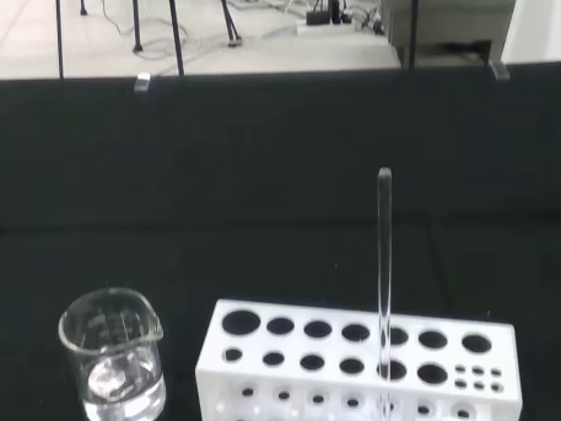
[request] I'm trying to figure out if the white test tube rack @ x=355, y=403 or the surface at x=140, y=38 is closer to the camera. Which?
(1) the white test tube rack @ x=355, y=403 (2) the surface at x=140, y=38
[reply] (1)
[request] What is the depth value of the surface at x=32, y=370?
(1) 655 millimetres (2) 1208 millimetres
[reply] (1)
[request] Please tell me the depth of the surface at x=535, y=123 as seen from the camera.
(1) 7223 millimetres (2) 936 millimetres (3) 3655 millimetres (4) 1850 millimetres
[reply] (2)
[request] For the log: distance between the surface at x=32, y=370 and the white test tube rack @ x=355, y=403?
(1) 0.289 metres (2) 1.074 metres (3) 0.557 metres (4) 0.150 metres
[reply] (1)
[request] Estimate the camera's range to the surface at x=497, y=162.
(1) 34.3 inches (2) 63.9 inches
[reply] (1)
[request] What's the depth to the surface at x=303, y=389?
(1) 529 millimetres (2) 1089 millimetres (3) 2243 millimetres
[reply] (1)
